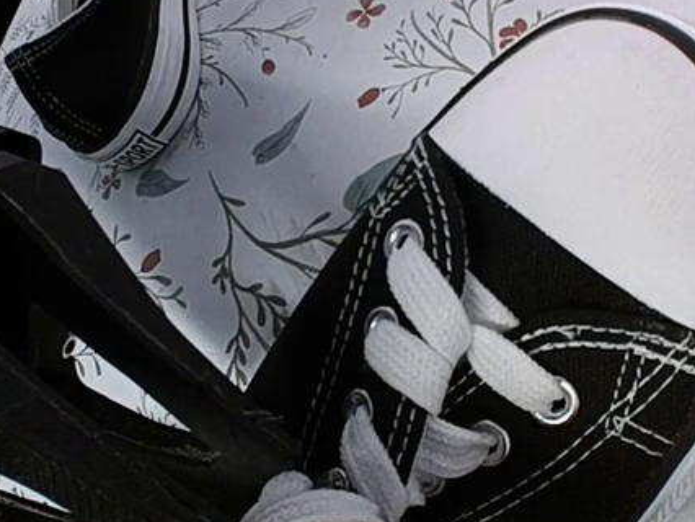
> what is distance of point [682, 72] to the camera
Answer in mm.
83 millimeters
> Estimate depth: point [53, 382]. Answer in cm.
10.8 centimeters
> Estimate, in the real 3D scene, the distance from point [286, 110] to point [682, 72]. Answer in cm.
13.1 centimeters
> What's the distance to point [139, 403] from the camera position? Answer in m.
0.184 meters
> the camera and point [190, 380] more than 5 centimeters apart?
yes
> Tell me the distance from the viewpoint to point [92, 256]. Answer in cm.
9.4 centimeters
